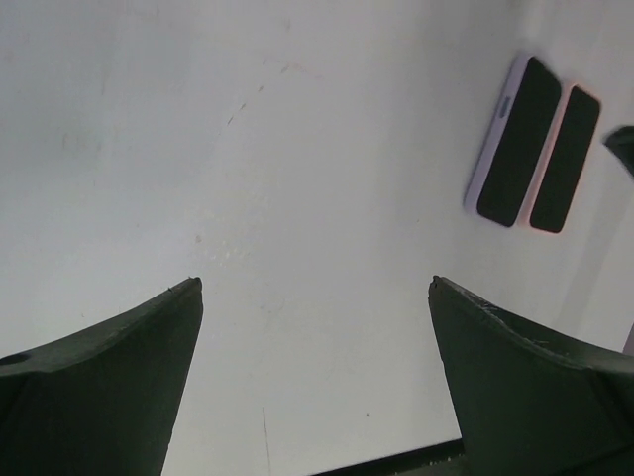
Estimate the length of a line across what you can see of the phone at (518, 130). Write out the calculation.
Physical span ≈ 14.5 cm
Opposite edges: (488, 218), (542, 64)
Apparent span = sqrt((542 - 488)^2 + (218 - 64)^2) = 163 px
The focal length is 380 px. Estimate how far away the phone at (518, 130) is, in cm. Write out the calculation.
Distance = focal length * physical span / apparent span = 380 * 14.5 / 163 = 33.8 cm
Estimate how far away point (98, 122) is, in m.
0.18
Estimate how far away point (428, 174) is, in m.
0.31
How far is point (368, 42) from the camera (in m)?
0.25
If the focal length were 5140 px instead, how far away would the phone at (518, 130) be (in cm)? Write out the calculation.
Distance = focal length * physical span / apparent span = 5140 * 14.5 / 163 = 457.2 cm
